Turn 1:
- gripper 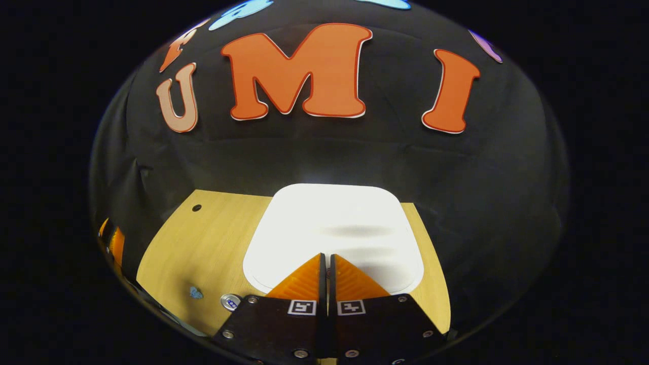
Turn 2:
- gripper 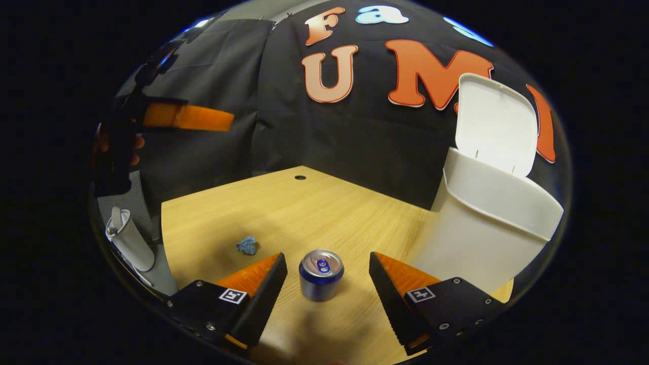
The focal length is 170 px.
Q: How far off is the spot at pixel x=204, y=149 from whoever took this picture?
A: 66.3 centimetres.
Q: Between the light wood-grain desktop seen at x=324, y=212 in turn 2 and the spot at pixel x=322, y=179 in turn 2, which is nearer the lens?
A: The light wood-grain desktop seen at x=324, y=212 in turn 2.
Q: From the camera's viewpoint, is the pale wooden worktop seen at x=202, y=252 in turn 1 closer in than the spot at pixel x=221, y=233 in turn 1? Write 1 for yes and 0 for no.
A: 1
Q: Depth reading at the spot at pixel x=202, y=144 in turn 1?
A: 42.1 centimetres.
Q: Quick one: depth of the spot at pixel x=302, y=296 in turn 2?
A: 20.9 centimetres.
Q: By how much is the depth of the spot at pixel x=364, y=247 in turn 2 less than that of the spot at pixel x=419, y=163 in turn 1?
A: 9.3 centimetres.
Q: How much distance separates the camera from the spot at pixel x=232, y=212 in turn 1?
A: 53.5 centimetres.
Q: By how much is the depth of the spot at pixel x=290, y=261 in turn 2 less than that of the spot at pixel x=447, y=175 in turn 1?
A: 16.4 centimetres.
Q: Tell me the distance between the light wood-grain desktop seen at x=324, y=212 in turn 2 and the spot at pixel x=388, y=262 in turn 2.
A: 32.9 centimetres.
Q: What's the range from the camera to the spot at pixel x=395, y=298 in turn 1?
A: 6.4 centimetres.
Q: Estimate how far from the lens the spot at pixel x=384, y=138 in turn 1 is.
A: 37.3 centimetres.
